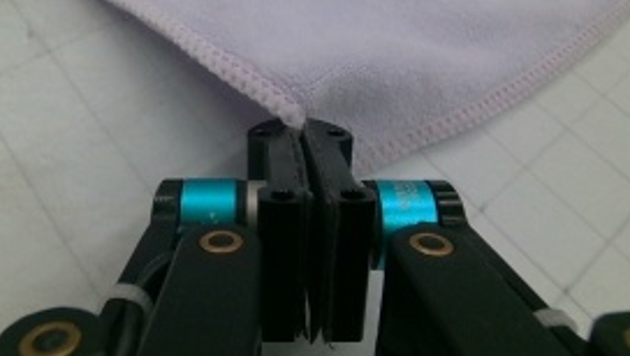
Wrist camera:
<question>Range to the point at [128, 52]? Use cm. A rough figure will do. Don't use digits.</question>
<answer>Twelve centimetres</answer>
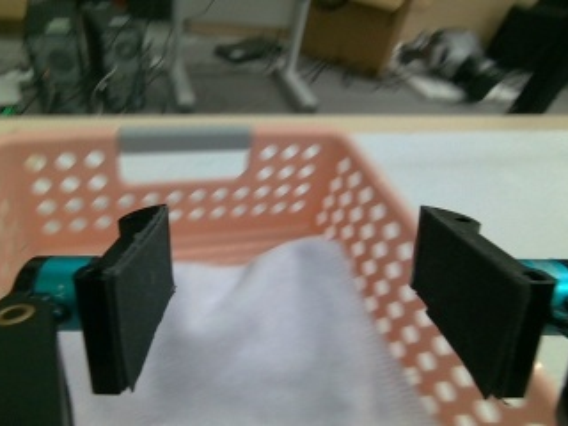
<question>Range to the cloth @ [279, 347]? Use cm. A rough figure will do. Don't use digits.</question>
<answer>Twenty-three centimetres</answer>
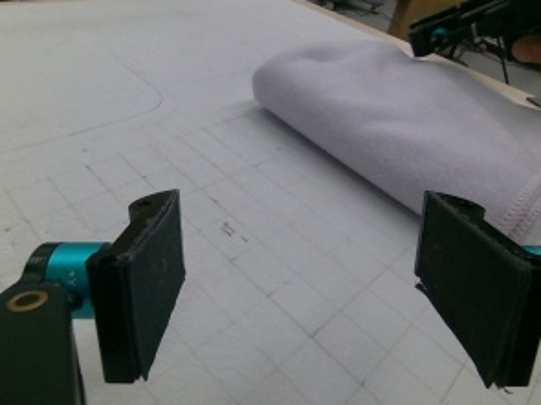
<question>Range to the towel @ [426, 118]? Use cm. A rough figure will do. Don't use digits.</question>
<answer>Twenty-five centimetres</answer>
